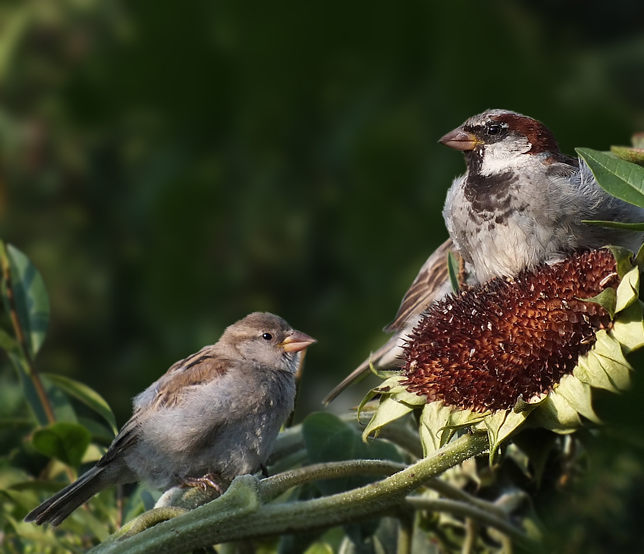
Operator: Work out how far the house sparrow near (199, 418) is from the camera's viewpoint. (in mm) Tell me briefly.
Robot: Around 560 mm.
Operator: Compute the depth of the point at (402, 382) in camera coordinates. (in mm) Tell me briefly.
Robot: Close to 458 mm.
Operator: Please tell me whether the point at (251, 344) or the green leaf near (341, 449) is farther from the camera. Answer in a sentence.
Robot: The farther one is the point at (251, 344).
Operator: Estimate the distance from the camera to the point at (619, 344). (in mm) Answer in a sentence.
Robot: That's 417 mm.
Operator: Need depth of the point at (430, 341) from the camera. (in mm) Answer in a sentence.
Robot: That's 459 mm.
